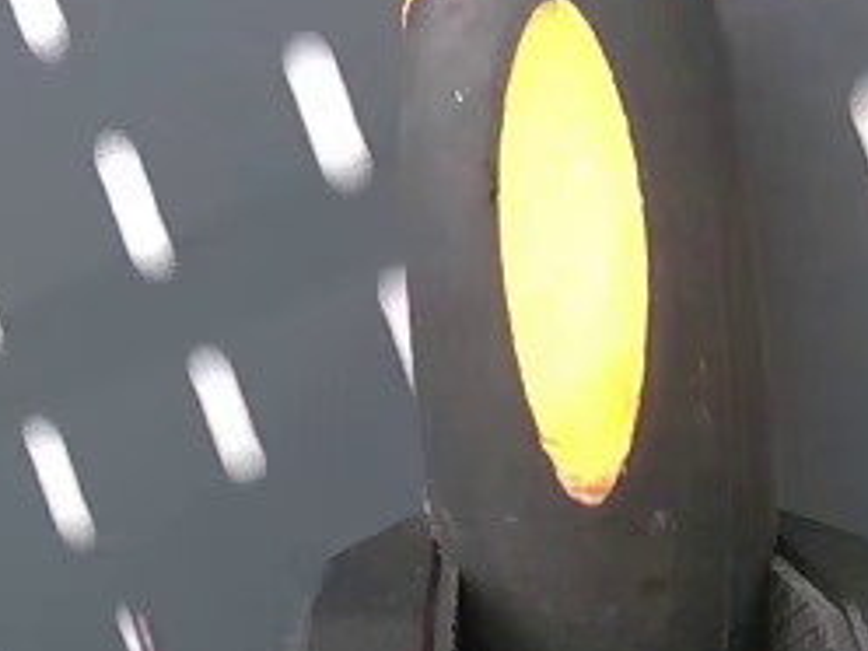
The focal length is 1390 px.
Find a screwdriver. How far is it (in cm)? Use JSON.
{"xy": [586, 344], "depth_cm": 8.4}
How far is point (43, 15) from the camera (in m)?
0.13
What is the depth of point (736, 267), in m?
0.09
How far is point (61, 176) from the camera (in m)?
0.14
